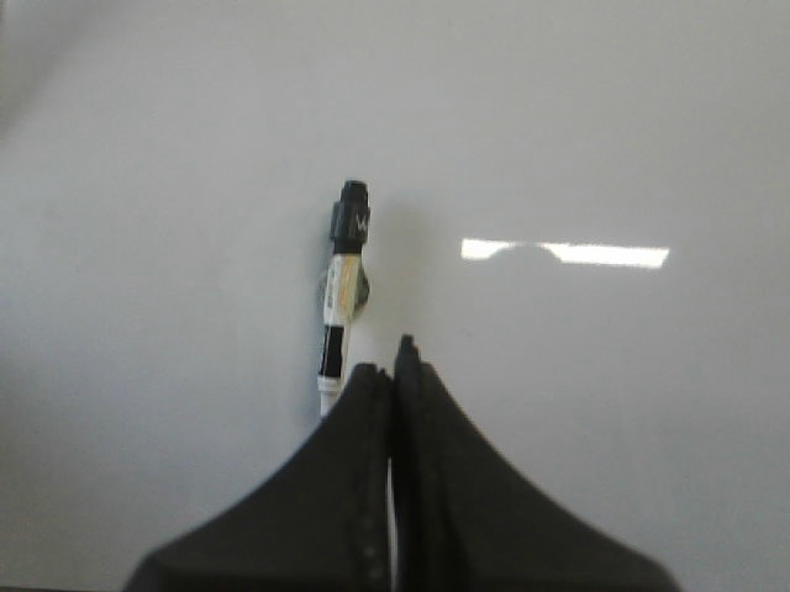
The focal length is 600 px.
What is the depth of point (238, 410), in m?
0.357
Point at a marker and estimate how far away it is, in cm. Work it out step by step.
Pixel: (349, 212)
Opposite edges: (324, 296), (356, 300)
Apparent span = sqrt((356 - 324)^2 + (300 - 296)^2) = 32 px
Actual span: about 1.8 cm
Depth = focal length * actual span / apparent span = 600 * 1.8 / 32 = 33.8 cm
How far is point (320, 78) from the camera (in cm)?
37.2
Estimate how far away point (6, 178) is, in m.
0.371
